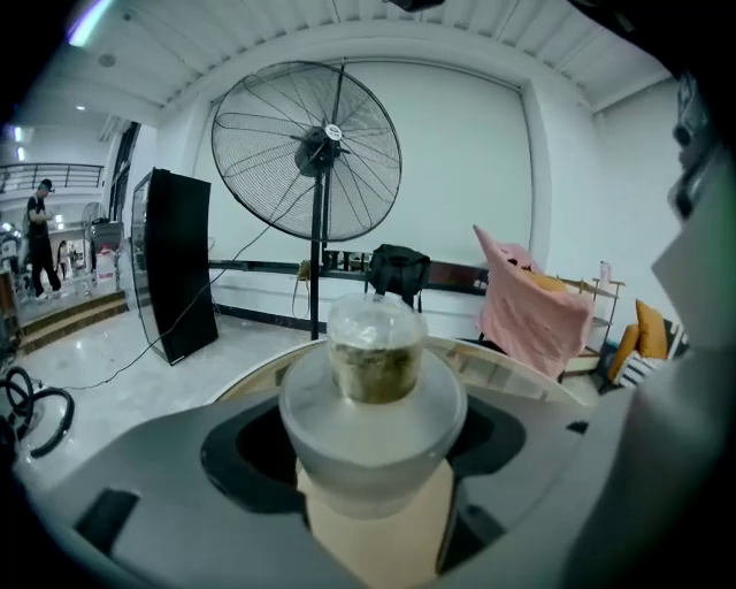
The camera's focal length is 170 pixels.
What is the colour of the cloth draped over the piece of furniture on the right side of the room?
The draped cloth is pink.
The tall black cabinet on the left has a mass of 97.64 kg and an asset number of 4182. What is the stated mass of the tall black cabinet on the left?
The stated mass of the cabinet is 97.64 kg.
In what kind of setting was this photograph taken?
An indoor room with white walls
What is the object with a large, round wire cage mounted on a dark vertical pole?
A standing fan
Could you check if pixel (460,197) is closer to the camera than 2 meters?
yes
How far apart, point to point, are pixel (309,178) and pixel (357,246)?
0.80 meters
